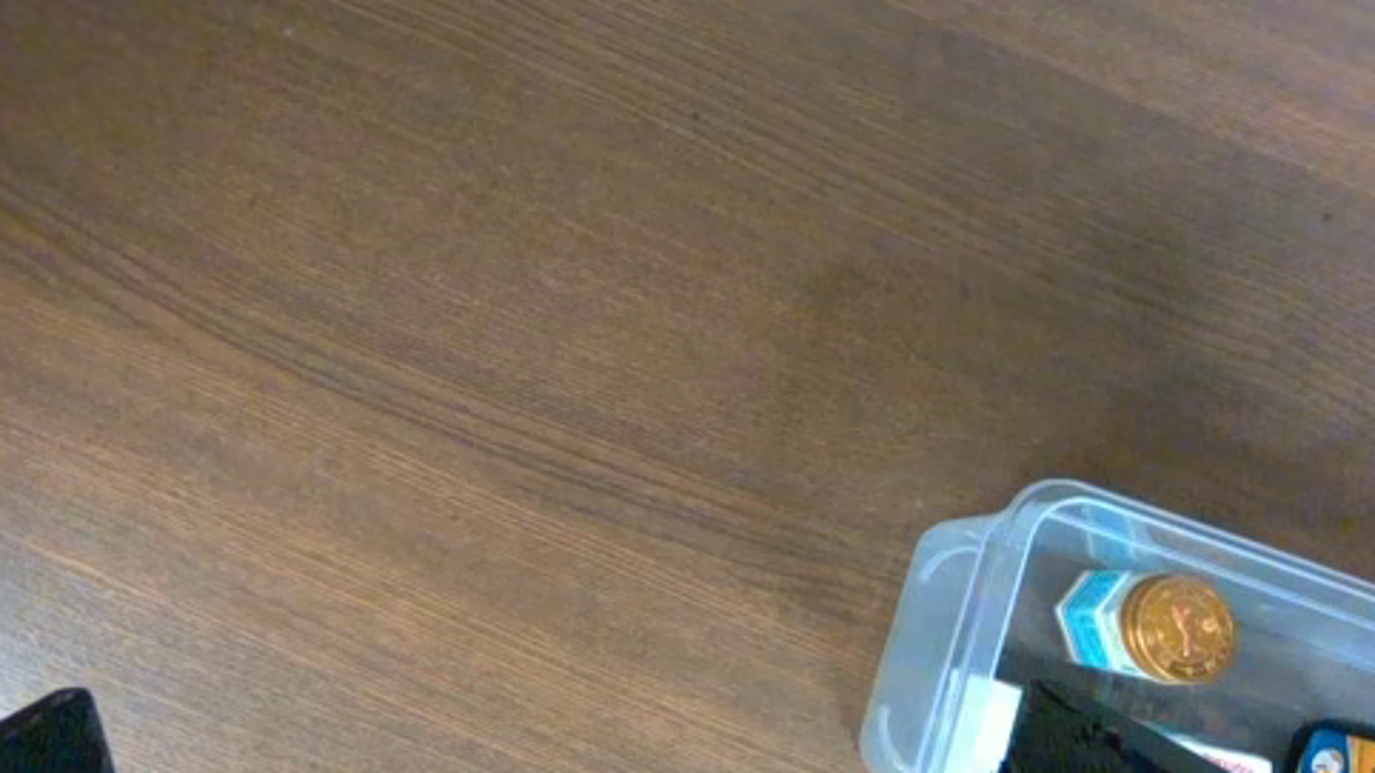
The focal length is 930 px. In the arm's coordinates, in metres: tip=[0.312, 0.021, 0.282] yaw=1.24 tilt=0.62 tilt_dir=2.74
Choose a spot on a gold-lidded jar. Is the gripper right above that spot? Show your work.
Gold-lidded jar: at (1179, 631)
Going straight down, the gripper lands at: (532, 600)
Gap right in the image ≈ 0.239 m
Gap up in the image ≈ -0.009 m
Image right, in the arm's axes = (cos(yaw), sin(yaw)) = (cos(1.24), sin(1.24)) = (0.325, 0.946)
Image up, in the arm's axes = (-sin(yaw), cos(yaw)) = (-0.946, 0.325)
Move = gap right * image right + gap up * image up = 0.239 * (0.325, 0.946) + (-0.009) * (-0.946, 0.325) = (0.086, 0.223) m
New position = tip + move = (0.312, 0.021) + (0.086, 0.223) = (0.398, 0.244) m
Distance to move = sqrt(0.086^2 + 0.223^2) = 0.239 m
Lined up (within 0.02 m)? 0.239 >= 0.02, so no
